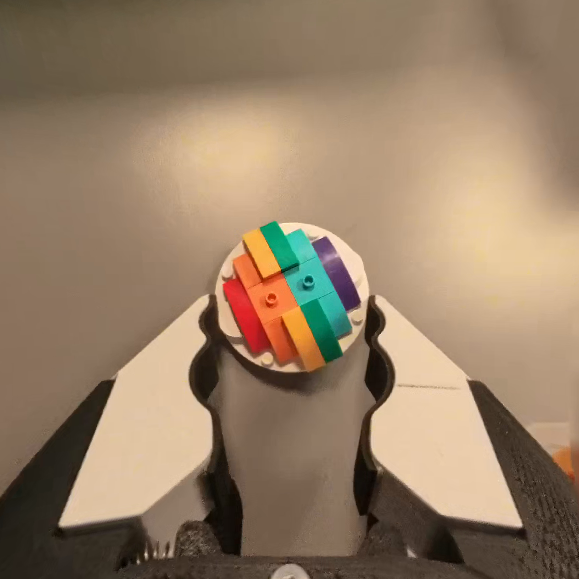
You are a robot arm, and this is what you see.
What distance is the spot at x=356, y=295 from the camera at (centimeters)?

It's roughly 14.9cm from the lens.

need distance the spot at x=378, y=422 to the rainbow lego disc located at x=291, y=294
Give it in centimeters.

7.4cm or so.

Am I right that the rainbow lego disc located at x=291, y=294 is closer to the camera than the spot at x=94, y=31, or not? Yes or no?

Yes.

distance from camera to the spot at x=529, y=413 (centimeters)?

About 16.0cm from the camera.

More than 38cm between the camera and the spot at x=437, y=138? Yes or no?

No.

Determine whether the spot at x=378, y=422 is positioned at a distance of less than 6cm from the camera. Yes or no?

No.

